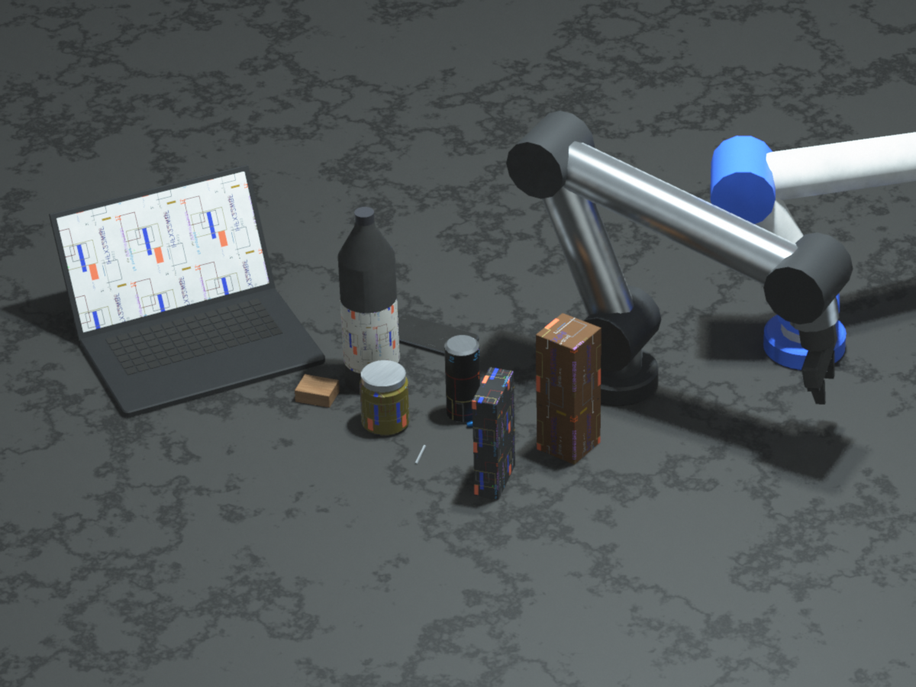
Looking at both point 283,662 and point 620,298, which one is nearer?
point 283,662

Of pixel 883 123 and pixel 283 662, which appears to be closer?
pixel 283 662

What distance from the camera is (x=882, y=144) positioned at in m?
4.440

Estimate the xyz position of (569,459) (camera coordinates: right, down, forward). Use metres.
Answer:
(0.169, 0.175, 4.317)

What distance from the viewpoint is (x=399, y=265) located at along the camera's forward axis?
15.694 feet

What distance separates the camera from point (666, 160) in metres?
5.040

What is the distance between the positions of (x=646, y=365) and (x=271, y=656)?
845mm

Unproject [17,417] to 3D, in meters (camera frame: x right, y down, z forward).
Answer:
(-0.687, 0.116, 4.452)

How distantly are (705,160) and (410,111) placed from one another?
559 mm

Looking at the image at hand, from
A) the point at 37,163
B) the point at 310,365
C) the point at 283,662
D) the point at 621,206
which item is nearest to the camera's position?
the point at 283,662

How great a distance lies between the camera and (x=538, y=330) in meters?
4.616

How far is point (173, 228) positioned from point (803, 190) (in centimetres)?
102.4

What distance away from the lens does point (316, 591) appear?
4.086m

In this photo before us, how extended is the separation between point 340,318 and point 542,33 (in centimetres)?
101.3

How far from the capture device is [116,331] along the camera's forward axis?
181.90 inches

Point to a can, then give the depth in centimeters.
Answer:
(461, 376), 435.7 centimeters

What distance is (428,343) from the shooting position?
457.7 cm

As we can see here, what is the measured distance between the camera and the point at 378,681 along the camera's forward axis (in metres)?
3.925
